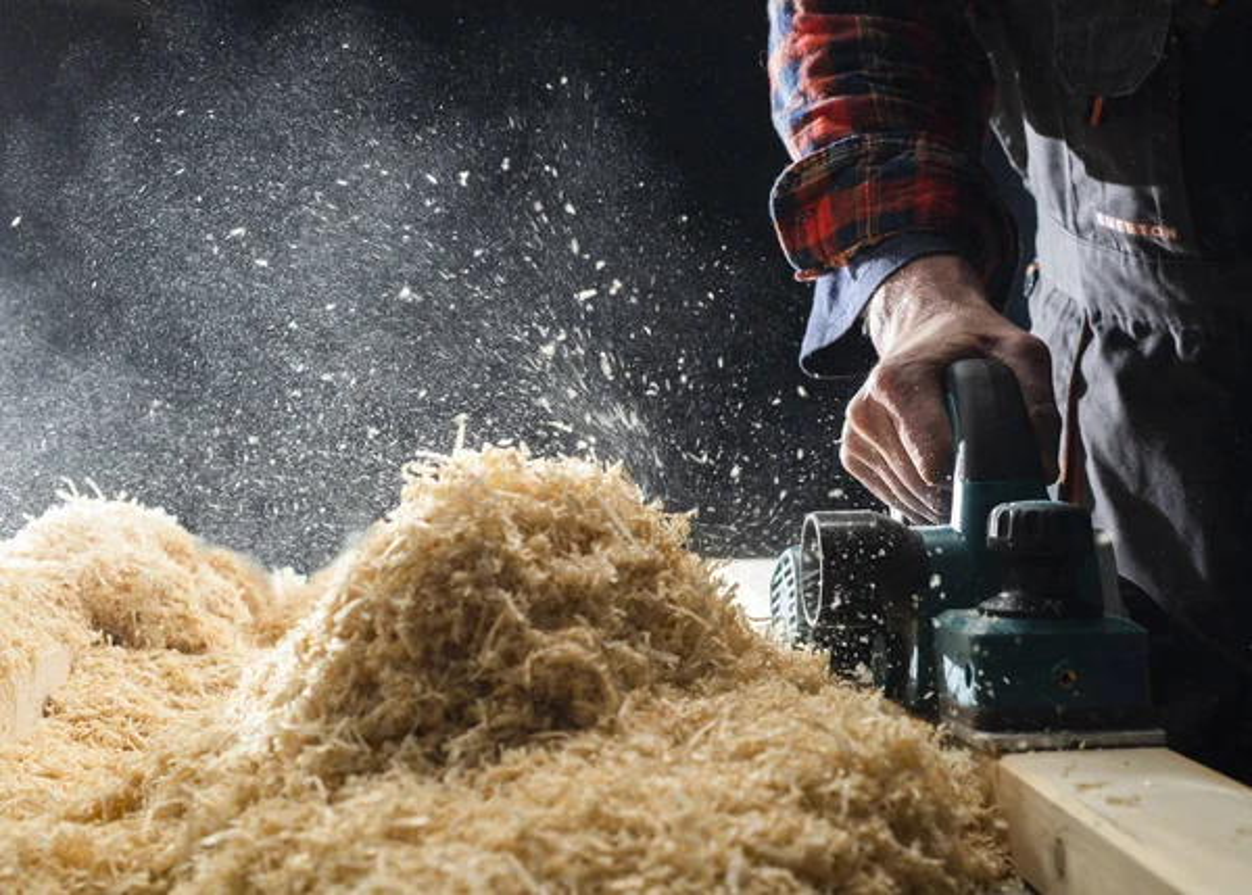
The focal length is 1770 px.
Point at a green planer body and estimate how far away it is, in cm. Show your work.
Position in the image: (979, 595)
Edges: (837, 512), (1159, 741)
Apparent size = √((1159 - 837)² + (741 - 512)²) = 395 px
Actual size ≈ 20.0 cm
Depth = focal length · actual size / apparent size = 1770 · 20.0 / 395 = 89.6 cm
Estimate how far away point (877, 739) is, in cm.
76.9
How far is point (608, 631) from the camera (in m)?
0.825
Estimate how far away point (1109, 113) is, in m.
1.177
